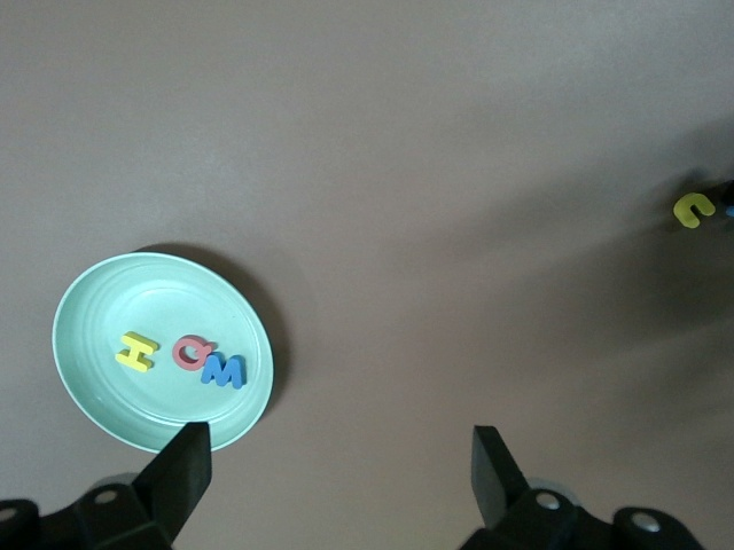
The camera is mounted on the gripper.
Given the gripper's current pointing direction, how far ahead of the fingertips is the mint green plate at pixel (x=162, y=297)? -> 9.3 in more.
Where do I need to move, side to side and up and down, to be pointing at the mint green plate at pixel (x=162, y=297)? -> 7.0 in to the left and 1.0 in up.
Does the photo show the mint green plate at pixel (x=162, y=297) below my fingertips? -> No.
